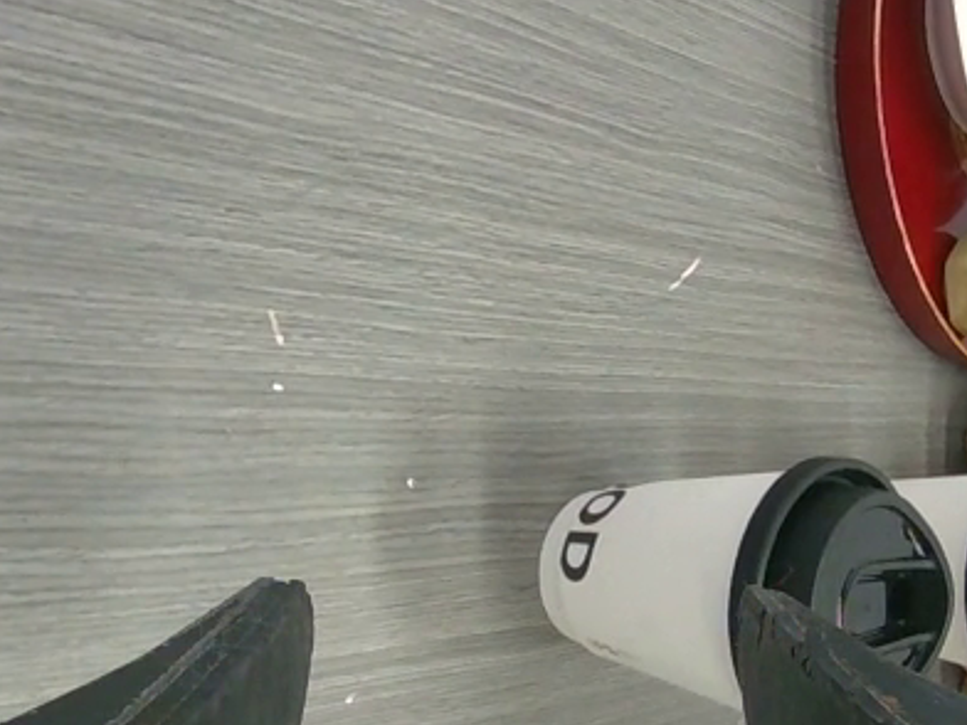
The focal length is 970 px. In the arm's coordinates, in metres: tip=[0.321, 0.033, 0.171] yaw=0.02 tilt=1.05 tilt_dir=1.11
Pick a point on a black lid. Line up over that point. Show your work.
Black lid: pixel (832, 538)
Spot straight below the gripper: (171, 547)
Error right in the image ≈ 0.142 m
Error up in the image ≈ 0.003 m
Image right, in the arm's axes = (cos(yaw), sin(yaw)) = (cos(0.02), sin(0.02)) = (1.000, 0.020)
Image up, in the arm's axes = (-sin(yaw), cos(yaw)) = (-0.020, 1.000)
Move = error right · image right + error up · image up = 0.142 · (1.000, 0.020) + 0.003 · (-0.020, 1.000) = (0.142, 0.006) m
Goal = tip + move = (0.321, 0.033) + (0.142, 0.006) = (0.463, 0.039) m
Distance to move = √(0.142² + 0.006²) = 0.142 m
Lined up before moving (within 0.02 m)? 0.142 ≥ 0.02, so no
